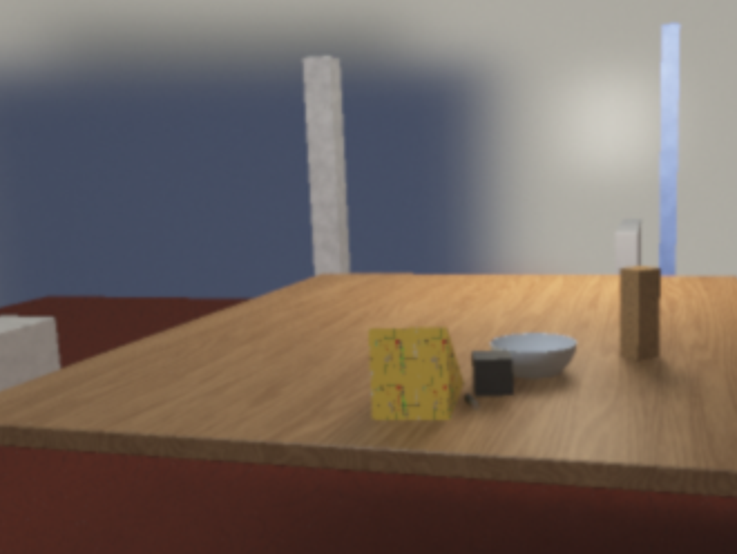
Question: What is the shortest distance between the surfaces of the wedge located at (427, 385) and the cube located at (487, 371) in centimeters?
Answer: 1.4 cm

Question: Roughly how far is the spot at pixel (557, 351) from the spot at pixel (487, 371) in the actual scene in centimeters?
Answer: 12.5 cm

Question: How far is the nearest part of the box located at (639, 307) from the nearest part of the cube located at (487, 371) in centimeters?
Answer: 24.5 cm

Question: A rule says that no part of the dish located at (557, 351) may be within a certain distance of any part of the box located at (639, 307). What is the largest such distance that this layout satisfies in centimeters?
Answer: 10.5 cm

